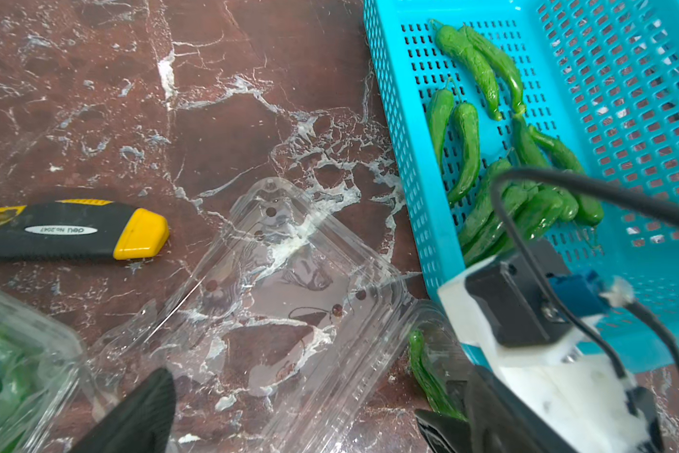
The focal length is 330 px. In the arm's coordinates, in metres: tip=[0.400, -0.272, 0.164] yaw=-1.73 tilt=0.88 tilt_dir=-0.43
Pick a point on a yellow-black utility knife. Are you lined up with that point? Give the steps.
Yellow-black utility knife: pixel (72, 228)
Where the gripper would land if lowered straight down: (255, 351)
Error right in the image ≈ -0.117 m
Error up in the image ≈ 0.068 m
Image right, in the arm's axes = (cos(yaw), sin(yaw)) = (cos(-1.73), sin(-1.73)) = (-0.159, -0.987)
Image up, in the arm's axes = (-sin(yaw), cos(yaw)) = (0.987, -0.159)
Move = error right × image right + error up × image up = -0.117 × (-0.159, -0.987) + 0.068 × (0.987, -0.159) = (0.086, 0.105) m
New position = tip + move = (0.400, -0.272) + (0.086, 0.105) = (0.486, -0.167) m
Distance to move = √(0.086² + 0.105²) = 0.136 m
Lined up (within 0.02 m)? 0.136 ≥ 0.02, so no
